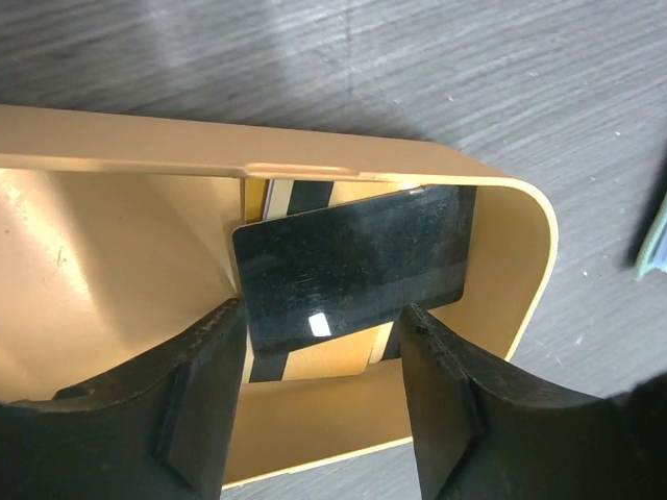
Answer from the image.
**Question:** what is distance of the point at <155, 213> to the camera
(in cm)
**Answer:** 12.8 cm

**Question:** Estimate the real-world distance between the point at <258, 421> and the point at <155, 213>. (in cm)
**Answer:** 8.5 cm

**Question:** depth from camera for the point at <227, 153>
(in cm)
**Answer:** 10.0 cm

**Question:** how far away is the point at <369, 151> from the point at <210, 227>
(in cm)
**Answer:** 5.3 cm

**Question:** Which object lies further away from the lens, the point at <210, 227> or the point at <258, 421>?
**Answer:** the point at <258, 421>

